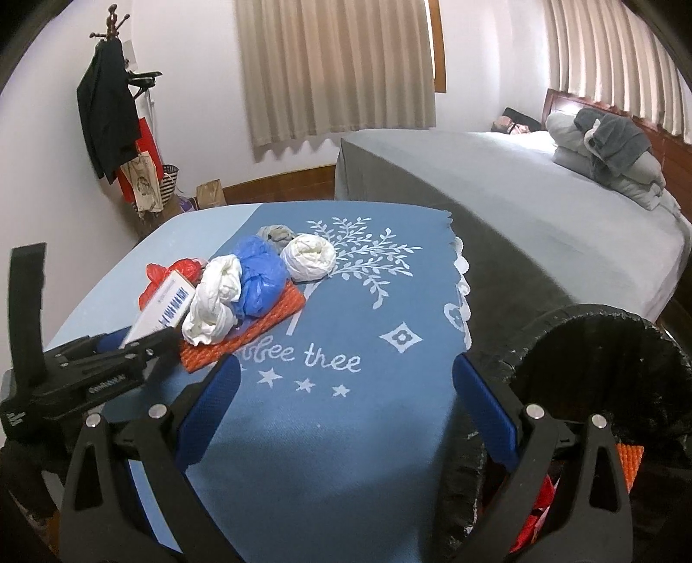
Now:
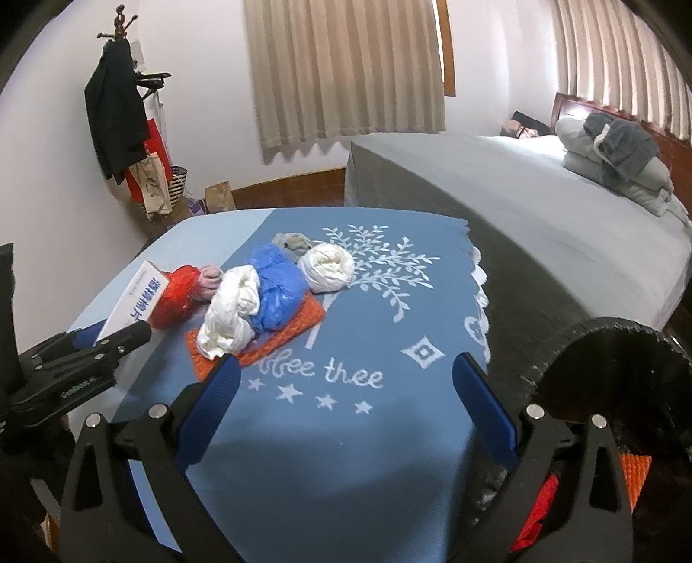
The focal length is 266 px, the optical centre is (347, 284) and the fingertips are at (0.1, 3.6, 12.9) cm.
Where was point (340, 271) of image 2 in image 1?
[320, 260]
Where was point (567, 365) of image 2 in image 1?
[549, 351]
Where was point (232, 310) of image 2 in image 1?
[214, 296]
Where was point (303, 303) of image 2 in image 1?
[284, 291]
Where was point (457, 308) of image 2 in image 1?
[437, 295]
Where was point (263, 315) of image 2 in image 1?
[244, 302]
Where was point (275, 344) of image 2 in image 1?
[257, 331]
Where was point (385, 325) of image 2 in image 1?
[364, 312]
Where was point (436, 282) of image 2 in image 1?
[416, 270]
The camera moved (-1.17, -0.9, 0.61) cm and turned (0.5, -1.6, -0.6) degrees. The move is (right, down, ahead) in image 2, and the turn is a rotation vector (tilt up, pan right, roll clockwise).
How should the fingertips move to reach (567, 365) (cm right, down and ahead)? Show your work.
Match in image 1: (549, 351)
Lens distortion: too large to triangulate
Depth by eye ~ 16.0 cm
Right of the camera ~ 18.7 cm
Down from the camera ~ 6.8 cm
Offset = (right, down, depth) - fingertips = (18.7, 6.8, 16.0) - (0.1, 3.6, 12.9) = (18.6, 3.2, 3.1) cm
Between the fingers? no
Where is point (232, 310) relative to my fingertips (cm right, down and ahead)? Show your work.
Match in image 1: (214, 296)
Lens distortion: too large to triangulate
Depth by eye ~ 17.4 cm
Right of the camera ~ -8.2 cm
Down from the camera ~ 1.8 cm
Offset = (right, down, depth) - fingertips = (-8.2, 1.8, 17.4) - (0.1, 3.6, 12.9) = (-8.3, -1.8, 4.5) cm
Between the fingers? no
